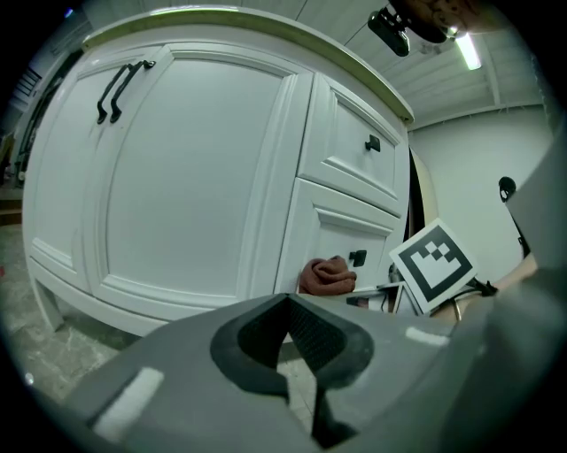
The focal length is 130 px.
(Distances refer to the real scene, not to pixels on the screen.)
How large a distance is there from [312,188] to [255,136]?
0.100 m

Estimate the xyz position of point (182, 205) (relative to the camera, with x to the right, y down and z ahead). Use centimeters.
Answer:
(-11.4, -2.4, 12.9)

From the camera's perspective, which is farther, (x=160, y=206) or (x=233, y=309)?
(x=160, y=206)

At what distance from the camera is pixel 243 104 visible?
13.9cm

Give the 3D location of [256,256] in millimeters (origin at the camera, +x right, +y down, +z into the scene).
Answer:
(-34, 36, 160)

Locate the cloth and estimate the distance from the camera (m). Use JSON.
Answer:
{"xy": [326, 276], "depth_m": 0.162}

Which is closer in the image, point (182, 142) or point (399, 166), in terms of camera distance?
point (182, 142)

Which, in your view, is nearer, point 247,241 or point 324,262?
point 247,241

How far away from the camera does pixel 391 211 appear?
0.817ft

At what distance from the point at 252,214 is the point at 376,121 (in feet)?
1.058

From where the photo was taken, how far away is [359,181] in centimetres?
20.4

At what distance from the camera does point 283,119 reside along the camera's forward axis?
154 millimetres

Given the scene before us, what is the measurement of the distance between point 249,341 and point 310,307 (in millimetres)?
45

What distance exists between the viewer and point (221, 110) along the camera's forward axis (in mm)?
130

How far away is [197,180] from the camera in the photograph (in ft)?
0.436

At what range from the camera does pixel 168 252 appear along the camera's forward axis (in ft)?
0.417

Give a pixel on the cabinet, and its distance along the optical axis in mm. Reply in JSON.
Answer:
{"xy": [195, 177], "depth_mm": 132}

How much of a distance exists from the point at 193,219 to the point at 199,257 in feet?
0.150

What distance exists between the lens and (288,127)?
0.158 meters
